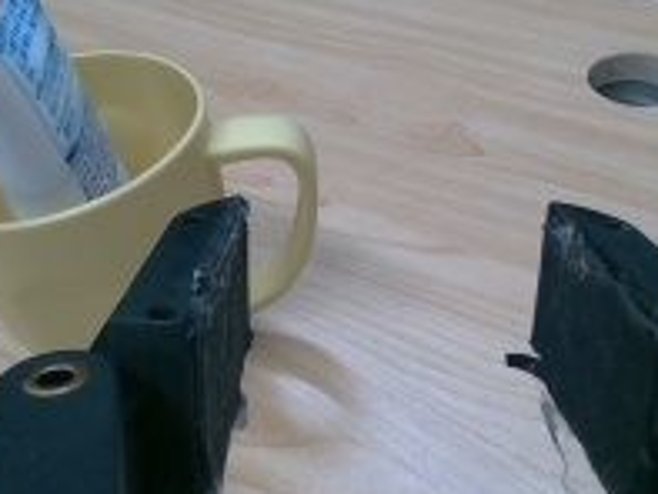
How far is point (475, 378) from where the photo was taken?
0.250 meters

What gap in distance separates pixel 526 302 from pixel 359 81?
17.2cm

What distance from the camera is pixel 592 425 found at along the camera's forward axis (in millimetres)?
88

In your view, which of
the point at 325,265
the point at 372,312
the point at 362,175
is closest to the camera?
the point at 372,312

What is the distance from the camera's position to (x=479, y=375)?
0.823ft

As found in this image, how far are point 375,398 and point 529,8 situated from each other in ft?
0.914

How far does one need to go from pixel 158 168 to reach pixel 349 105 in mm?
201

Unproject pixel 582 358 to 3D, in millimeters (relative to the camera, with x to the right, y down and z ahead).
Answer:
(32, 14, 91)

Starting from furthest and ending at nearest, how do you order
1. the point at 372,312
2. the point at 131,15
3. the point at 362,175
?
the point at 131,15 → the point at 362,175 → the point at 372,312

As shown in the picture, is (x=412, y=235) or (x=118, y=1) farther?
(x=118, y=1)

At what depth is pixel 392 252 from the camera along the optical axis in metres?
0.297

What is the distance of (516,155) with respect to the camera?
0.331 m

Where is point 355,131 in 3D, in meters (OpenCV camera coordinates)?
(0.013, -0.057, 0.358)

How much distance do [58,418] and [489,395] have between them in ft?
0.660

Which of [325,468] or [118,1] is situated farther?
[118,1]

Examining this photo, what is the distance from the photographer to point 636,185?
0.307m

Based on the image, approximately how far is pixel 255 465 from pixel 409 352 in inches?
2.63

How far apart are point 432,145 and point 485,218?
5.6cm

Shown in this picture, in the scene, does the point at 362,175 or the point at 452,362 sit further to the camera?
the point at 362,175

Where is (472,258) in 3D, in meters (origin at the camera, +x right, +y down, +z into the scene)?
(0.057, 0.005, 0.289)

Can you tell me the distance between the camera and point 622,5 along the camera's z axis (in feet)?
1.359

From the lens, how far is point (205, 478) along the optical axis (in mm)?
78

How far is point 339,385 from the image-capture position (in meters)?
0.256
